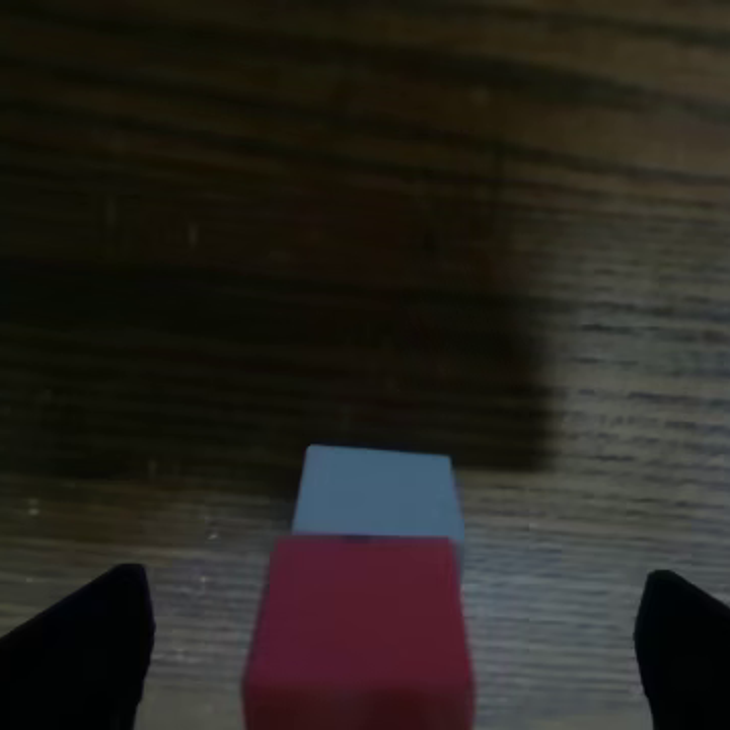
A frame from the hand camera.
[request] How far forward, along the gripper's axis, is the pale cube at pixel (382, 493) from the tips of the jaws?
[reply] 0.016m.
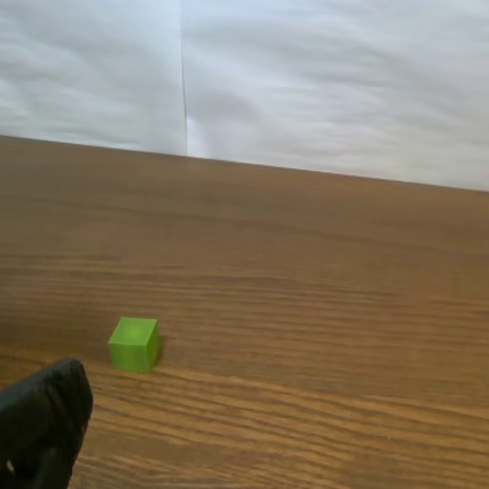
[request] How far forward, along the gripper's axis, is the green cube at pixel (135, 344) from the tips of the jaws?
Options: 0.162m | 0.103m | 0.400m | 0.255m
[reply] 0.162m
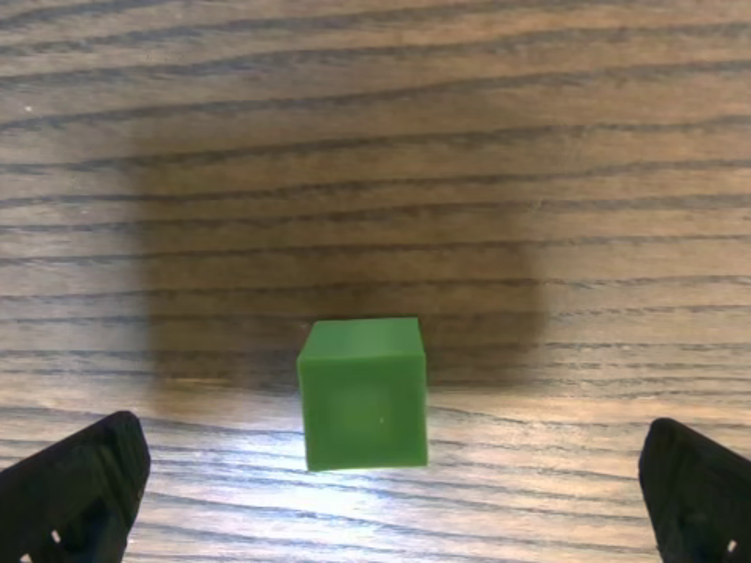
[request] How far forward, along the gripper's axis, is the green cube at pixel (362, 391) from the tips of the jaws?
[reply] 0.009m.
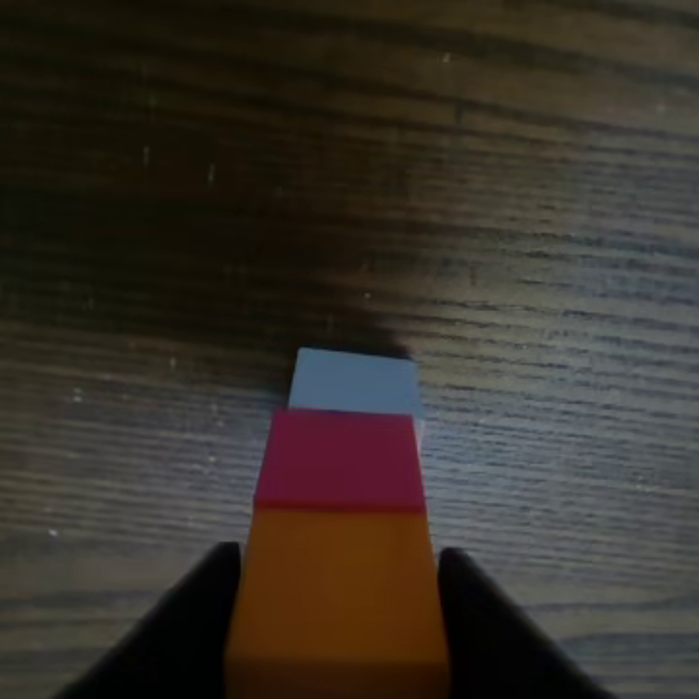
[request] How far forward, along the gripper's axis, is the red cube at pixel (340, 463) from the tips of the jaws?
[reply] 0.013m.
